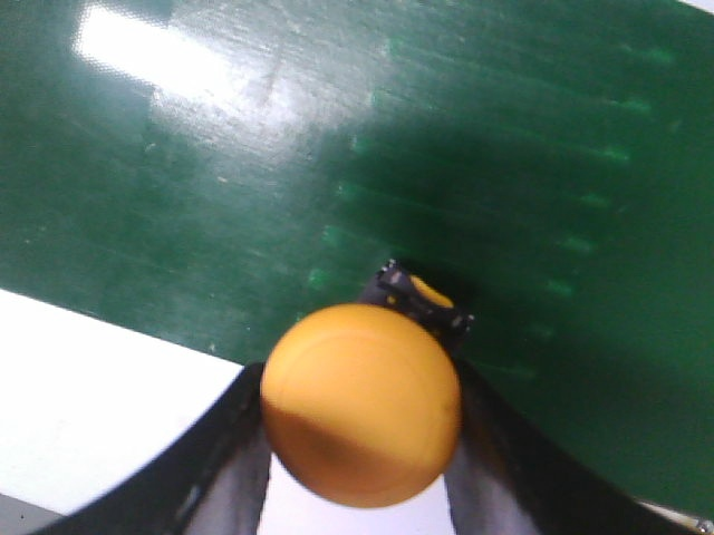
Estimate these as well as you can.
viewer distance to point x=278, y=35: 6 in
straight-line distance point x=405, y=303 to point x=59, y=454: 8 in
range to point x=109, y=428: 10 in
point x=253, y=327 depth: 7 in
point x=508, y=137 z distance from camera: 7 in
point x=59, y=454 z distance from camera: 10 in
